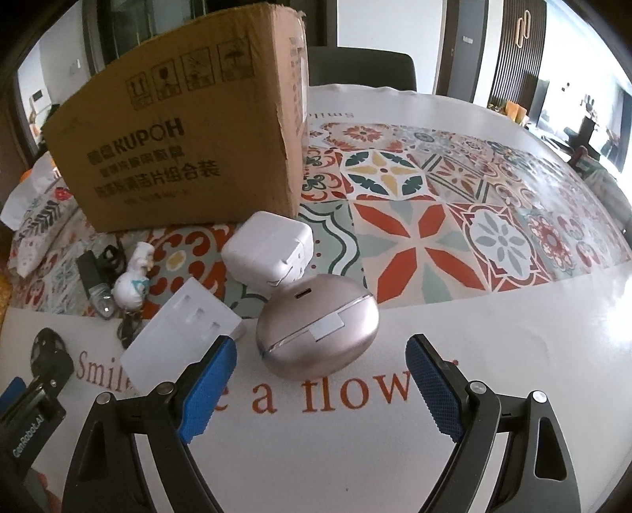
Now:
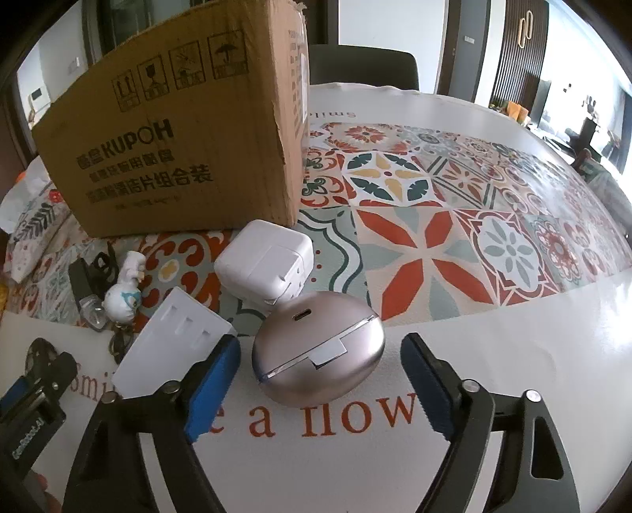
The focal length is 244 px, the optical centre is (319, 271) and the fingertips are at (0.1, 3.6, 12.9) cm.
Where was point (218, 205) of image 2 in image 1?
[224, 198]
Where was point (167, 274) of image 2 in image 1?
[174, 263]
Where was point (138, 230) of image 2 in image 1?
[145, 224]
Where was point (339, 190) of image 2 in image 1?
[337, 185]
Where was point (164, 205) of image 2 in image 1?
[173, 198]
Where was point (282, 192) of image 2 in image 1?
[284, 186]
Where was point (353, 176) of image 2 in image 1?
[350, 172]
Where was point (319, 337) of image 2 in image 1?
[319, 312]
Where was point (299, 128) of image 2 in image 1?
[299, 127]
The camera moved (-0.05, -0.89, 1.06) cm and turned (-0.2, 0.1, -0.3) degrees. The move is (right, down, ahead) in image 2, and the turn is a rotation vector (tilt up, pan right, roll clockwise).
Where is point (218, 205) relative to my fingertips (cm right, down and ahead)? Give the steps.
In image 1: (224, 198)
Lens distortion: small
Without the rotation = (224, 198) rotated by (0.2, -0.1, 0.3) degrees = (224, 197)
Disparity in y = 197 - 205 = -8 px, too small to triangulate
Depth ≈ 14.5 cm
Right of the camera ≈ -6.6 cm
Down from the camera ≈ -4.4 cm
From the fingertips = (right, down, depth) - fingertips = (-6.6, -4.4, 14.5) - (0.1, 3.6, 12.9) = (-6.7, -8.0, 1.6) cm
Between the fingers? no
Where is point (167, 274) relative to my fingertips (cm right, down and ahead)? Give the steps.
In image 1: (174, 263)
Lens distortion: large, but it has little effect on this depth
Without the rotation = (174, 263) rotated by (0.2, -0.1, 0.3) degrees = (173, 261)
Disparity in y = 261 - 274 = -13 px
Pixels from centre = 261 - 271 = -10 px
Depth = (focal length × move down - pixels from centre × move ahead) / disparity = (244 × (-0.89) - (-10) × 1.06) / (-13) = (-217.16 - (-10.6)) / (-13) = -206.56 / (-13) = 15.9 cm
Right of the camera ≈ -11.6 cm
Down from the camera ≈ 0.2 cm
From the fingertips = (right, down, depth) - fingertips = (-11.6, 0.2, 15.9) - (0.1, 3.6, 12.9) = (-11.7, -3.4, 3.0) cm
Between the fingers? no
